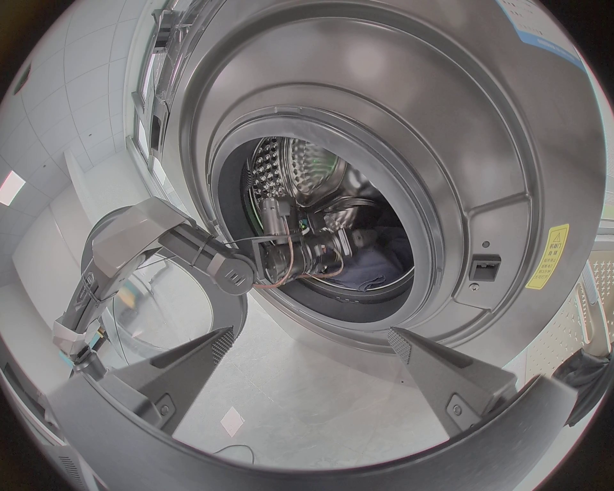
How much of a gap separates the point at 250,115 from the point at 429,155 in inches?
5.17

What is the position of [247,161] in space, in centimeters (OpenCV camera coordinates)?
(-8.9, -12.3, 22.0)

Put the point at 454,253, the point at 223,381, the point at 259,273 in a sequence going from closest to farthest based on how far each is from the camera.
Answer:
the point at 454,253
the point at 259,273
the point at 223,381

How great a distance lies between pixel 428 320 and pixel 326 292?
0.210 meters

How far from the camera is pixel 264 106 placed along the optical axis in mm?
101

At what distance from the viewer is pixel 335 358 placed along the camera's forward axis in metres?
0.460

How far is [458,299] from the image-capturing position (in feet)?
0.365

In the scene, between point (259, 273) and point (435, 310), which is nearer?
point (435, 310)

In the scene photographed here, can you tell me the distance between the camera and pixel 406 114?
65mm

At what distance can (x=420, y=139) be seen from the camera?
70 mm

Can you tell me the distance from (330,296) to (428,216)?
10.47 inches

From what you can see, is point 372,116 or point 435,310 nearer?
point 372,116

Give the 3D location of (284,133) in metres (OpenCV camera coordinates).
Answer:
(-0.017, -0.079, 0.103)

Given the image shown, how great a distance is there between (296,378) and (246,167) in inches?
24.50

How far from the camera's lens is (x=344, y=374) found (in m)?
0.431

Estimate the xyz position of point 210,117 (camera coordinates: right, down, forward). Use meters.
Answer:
(-0.103, -0.135, 0.132)

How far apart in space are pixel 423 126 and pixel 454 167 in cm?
2.8

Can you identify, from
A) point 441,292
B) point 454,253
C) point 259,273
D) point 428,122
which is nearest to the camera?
point 428,122

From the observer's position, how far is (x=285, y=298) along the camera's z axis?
1.100 ft

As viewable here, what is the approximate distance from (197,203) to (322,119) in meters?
0.300

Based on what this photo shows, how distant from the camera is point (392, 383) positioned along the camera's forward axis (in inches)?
13.77

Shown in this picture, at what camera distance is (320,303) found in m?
0.314

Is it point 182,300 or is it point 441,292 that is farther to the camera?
point 182,300
